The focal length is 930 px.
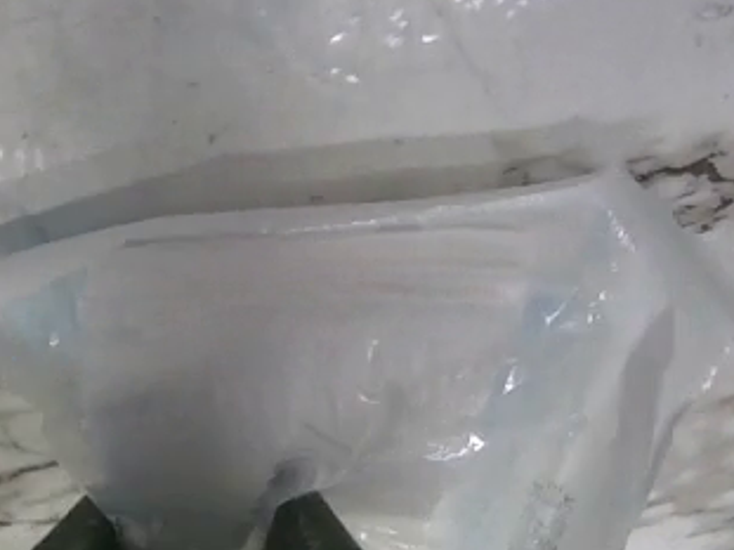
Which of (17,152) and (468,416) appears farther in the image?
(468,416)

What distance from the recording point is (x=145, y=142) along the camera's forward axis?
0.12 meters

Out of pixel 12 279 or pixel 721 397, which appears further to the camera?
pixel 721 397

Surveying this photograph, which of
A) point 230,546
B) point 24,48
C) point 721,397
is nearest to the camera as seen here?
point 24,48

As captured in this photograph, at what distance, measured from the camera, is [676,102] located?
0.13 meters

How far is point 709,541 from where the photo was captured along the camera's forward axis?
0.19 m

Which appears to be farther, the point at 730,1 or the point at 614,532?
the point at 614,532

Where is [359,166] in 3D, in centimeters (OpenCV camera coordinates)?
(-0.1, -1.4, 12.6)

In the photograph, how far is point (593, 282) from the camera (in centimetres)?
14.0

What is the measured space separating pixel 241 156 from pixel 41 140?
0.083 ft

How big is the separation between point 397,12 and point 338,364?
0.05 meters

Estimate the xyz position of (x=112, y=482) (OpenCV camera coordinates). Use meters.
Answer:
(-0.038, 0.031, 0.133)

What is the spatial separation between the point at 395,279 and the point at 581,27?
0.129ft

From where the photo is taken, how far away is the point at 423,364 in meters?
0.14

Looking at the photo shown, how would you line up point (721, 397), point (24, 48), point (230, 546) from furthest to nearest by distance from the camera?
1. point (721, 397)
2. point (230, 546)
3. point (24, 48)

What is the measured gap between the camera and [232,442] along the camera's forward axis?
0.451 ft

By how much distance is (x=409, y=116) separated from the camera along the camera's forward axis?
4.86 inches

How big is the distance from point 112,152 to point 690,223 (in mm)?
83

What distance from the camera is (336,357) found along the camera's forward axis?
13.7 centimetres

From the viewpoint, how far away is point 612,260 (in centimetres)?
13.9

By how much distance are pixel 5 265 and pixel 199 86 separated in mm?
36

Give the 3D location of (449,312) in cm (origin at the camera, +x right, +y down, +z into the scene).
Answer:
(1.2, 0.6, 13.8)
